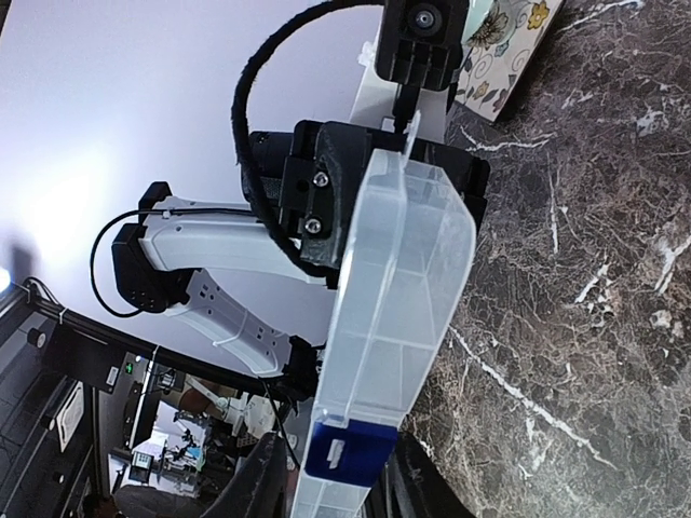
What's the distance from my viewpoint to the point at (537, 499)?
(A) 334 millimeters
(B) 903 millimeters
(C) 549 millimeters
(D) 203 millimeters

(D)

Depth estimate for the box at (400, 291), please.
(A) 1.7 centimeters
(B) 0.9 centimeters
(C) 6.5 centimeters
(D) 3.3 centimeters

(C)

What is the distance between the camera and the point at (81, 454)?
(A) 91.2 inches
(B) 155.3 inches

(B)

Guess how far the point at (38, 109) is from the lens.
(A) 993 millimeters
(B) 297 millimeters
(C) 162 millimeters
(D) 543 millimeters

(D)

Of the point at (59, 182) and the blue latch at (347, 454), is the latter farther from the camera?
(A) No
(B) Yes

(A)

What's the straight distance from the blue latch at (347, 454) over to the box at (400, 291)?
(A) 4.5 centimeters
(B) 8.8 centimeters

(A)

